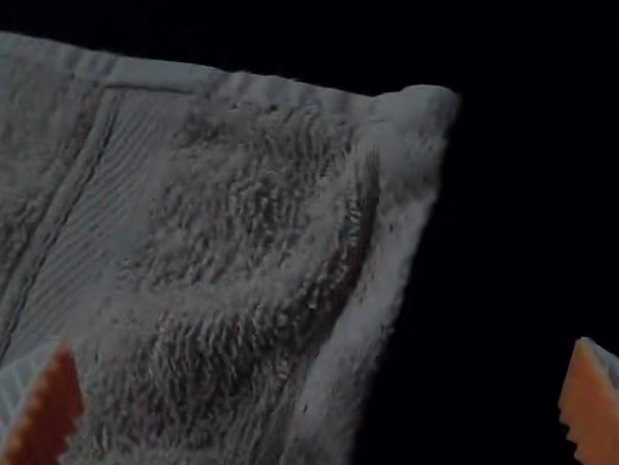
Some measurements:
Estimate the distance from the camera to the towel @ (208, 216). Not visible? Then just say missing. 14.5cm.
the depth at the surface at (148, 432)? 12.7cm.
